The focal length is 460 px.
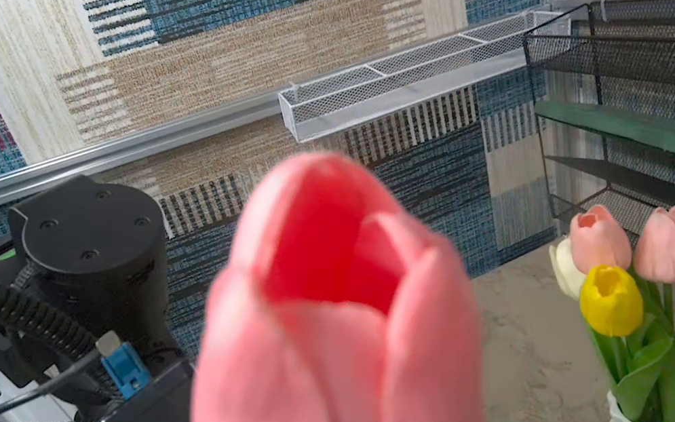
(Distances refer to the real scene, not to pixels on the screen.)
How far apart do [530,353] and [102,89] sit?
0.68m

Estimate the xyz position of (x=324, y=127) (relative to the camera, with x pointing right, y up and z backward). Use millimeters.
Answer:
(-18, 109, -634)

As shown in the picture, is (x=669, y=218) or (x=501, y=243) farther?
(x=501, y=243)

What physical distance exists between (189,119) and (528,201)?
63.9 cm

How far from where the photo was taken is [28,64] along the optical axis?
0.58m

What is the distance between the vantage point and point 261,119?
0.69 meters

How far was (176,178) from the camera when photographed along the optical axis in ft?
2.24

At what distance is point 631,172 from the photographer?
0.72 meters

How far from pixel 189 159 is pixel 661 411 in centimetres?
60.7

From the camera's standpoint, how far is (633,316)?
0.26 meters

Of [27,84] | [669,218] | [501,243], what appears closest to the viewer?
[669,218]

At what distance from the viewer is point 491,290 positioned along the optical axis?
791 mm

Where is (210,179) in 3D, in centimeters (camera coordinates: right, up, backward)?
(-19.2, 4.6, -69.7)

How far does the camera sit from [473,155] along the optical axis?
82.0 cm

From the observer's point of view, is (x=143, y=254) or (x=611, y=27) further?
(x=611, y=27)

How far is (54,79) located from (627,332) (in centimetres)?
66.5

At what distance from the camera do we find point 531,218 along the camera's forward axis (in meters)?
0.91
